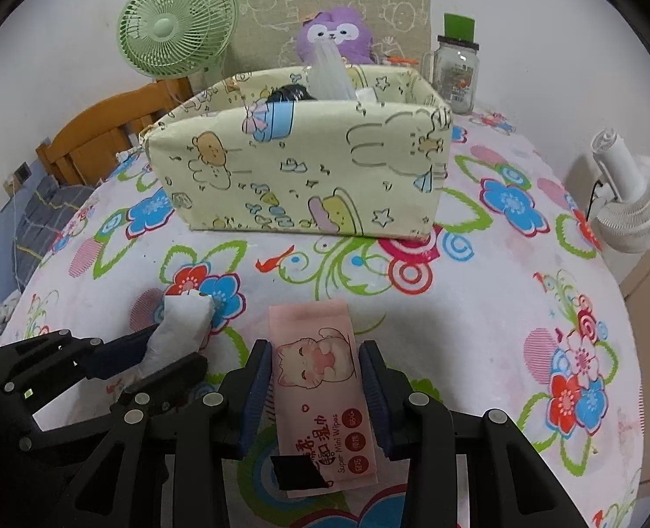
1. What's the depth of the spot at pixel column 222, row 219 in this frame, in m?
About 0.191 meters.
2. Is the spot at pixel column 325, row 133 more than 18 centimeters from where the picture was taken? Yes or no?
No.
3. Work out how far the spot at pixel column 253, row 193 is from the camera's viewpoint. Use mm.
About 165 millimeters.
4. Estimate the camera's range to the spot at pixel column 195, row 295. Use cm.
About 14.6 centimeters.
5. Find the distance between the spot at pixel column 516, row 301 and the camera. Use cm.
About 14.7 centimeters.
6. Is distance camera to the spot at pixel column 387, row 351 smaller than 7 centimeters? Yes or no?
No.
